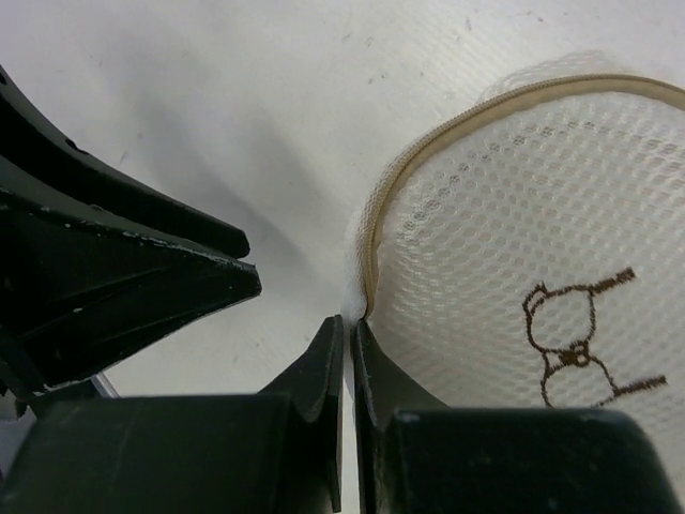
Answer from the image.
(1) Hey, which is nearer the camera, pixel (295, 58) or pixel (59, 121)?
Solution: pixel (295, 58)
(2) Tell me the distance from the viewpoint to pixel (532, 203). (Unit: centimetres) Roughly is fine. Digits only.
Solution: 15
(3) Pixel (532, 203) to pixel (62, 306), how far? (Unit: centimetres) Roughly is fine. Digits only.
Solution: 17
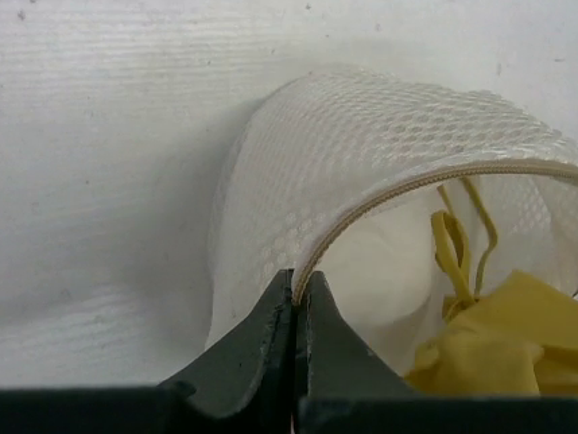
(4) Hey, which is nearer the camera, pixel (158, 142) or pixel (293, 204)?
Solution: pixel (293, 204)
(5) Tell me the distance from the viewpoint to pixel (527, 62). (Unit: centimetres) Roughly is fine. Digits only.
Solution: 32
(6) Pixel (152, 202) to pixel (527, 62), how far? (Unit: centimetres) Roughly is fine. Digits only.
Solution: 25
